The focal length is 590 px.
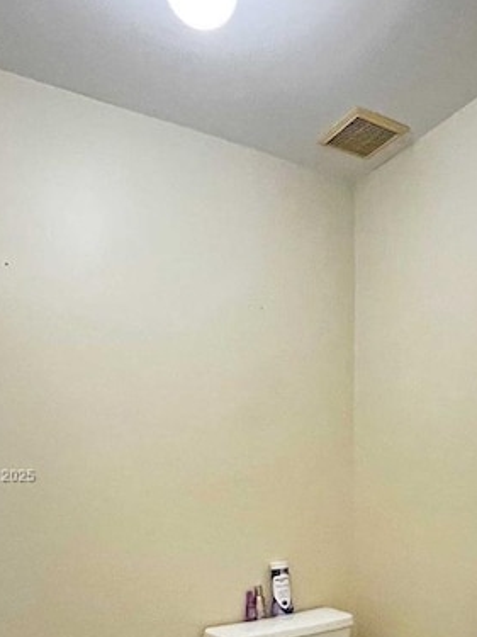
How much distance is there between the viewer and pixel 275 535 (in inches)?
78.1

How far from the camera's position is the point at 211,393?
2.02 m

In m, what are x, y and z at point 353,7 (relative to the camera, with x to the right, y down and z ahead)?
(0.30, -0.70, 1.62)

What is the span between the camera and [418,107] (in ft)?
6.44

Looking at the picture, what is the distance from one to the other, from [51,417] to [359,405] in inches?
41.0

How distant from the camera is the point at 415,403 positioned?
1.93m

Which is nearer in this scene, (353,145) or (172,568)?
(172,568)

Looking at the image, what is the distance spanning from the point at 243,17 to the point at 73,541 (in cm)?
144

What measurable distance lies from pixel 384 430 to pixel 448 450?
32 centimetres

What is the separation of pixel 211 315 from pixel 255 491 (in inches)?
23.8

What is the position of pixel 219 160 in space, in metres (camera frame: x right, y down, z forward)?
(-0.03, -0.48, 2.22)

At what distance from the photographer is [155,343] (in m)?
1.99

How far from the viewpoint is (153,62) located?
74.8 inches

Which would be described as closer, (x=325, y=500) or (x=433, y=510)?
(x=433, y=510)

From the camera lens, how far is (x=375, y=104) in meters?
1.97

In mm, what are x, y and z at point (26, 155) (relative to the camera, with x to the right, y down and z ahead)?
(-559, -405, 1987)

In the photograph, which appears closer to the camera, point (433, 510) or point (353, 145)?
point (433, 510)

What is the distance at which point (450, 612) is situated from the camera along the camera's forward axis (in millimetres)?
1617

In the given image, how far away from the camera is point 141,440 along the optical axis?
6.23 feet

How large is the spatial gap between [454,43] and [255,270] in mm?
885

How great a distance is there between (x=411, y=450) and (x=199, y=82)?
1.26 m
